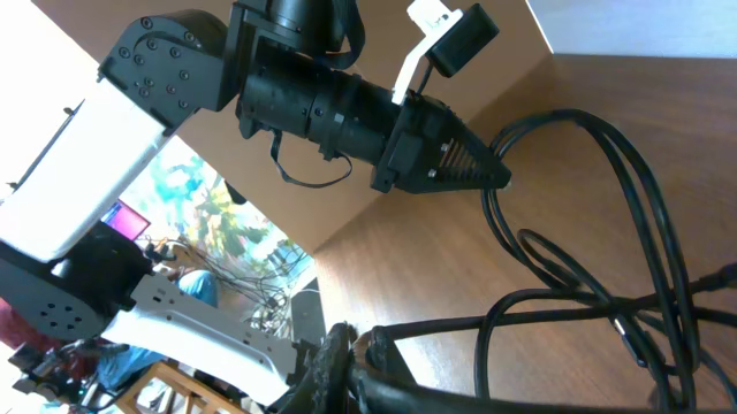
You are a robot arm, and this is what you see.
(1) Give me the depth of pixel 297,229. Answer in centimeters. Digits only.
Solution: 99.7
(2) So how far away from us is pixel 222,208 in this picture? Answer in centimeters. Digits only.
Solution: 257.1
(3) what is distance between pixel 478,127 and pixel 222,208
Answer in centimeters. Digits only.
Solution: 208.8
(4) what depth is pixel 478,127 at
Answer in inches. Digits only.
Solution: 36.1
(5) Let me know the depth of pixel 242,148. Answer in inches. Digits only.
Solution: 34.5
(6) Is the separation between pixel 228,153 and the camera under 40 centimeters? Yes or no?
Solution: No
